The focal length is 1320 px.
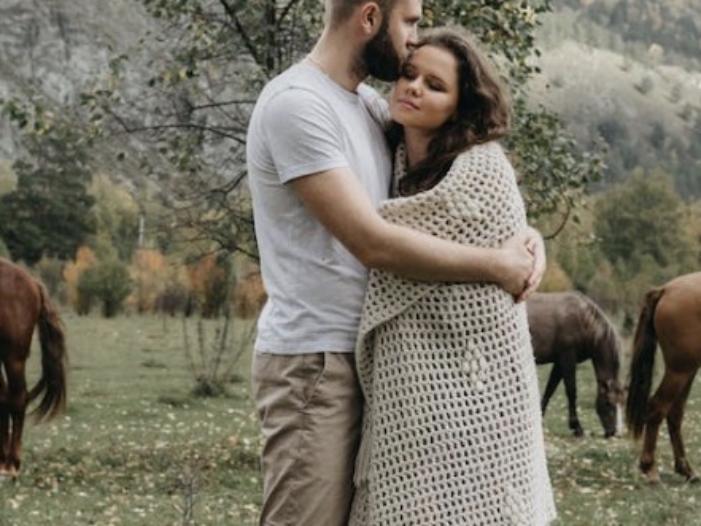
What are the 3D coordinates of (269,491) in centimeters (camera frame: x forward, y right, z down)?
(439, -27, 76)

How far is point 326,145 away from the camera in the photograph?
166 inches

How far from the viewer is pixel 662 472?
564 inches

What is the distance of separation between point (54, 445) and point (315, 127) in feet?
42.0

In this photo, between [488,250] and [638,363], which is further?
[638,363]

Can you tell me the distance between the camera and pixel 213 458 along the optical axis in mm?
14849

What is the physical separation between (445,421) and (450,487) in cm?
21

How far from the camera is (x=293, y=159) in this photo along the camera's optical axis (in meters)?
4.23

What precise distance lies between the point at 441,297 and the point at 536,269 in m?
0.40

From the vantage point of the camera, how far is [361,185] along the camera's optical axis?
428 cm

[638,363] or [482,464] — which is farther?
[638,363]

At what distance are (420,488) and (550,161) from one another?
9877mm

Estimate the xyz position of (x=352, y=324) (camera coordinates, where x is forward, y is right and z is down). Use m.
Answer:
(4.35, 0.01, 0.20)

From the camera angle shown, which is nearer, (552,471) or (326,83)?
(326,83)

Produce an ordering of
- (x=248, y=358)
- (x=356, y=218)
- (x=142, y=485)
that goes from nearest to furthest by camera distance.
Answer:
(x=356, y=218) < (x=142, y=485) < (x=248, y=358)

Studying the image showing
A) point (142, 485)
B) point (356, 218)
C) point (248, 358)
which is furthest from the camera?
point (248, 358)

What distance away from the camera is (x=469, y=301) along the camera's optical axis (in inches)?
169

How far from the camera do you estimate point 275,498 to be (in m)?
4.40

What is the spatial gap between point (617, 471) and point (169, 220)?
18.7ft

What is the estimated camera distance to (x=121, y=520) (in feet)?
35.4

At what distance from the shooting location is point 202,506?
11.7 metres

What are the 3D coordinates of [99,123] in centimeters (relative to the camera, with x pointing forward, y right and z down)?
(1443, -274, -153)

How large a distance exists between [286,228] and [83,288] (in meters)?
42.6
